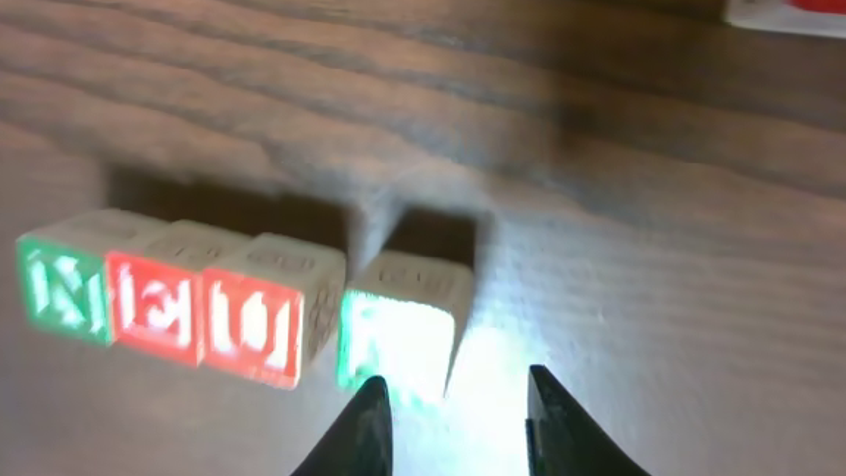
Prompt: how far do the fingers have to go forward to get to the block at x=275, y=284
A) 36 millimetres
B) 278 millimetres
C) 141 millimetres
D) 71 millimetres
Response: A)

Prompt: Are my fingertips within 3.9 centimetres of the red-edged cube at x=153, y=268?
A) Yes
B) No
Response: B)

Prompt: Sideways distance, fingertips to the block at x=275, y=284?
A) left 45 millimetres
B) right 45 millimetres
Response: A)

